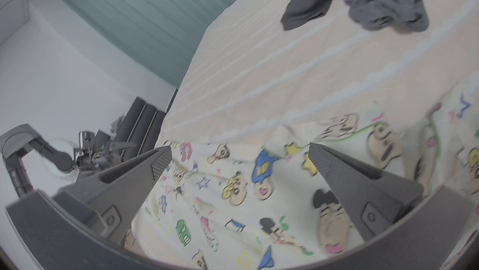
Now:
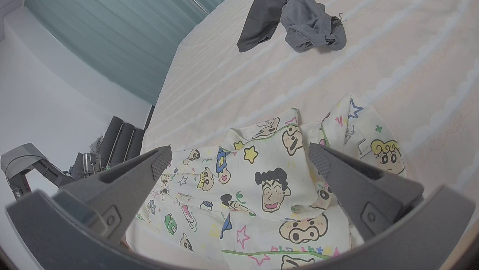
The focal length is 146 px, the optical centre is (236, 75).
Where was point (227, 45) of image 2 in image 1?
[266, 24]
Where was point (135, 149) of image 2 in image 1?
[155, 132]
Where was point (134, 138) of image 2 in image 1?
[155, 120]
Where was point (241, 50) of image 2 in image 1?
[286, 28]
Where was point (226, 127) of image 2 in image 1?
[269, 120]
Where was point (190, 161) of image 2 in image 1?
[217, 159]
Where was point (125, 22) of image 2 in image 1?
[153, 4]
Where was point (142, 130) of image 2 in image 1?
[164, 113]
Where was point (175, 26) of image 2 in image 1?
[203, 9]
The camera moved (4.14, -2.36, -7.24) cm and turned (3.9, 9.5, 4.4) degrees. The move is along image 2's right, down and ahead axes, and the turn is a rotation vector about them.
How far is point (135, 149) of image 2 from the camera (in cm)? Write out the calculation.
Same point in image 1: (155, 132)
Lens distortion: too large to triangulate
Depth by eye ≈ 153.6 cm
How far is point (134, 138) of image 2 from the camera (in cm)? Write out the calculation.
Same point in image 1: (155, 120)
Lens distortion: too large to triangulate
Depth by eye ≈ 162.4 cm
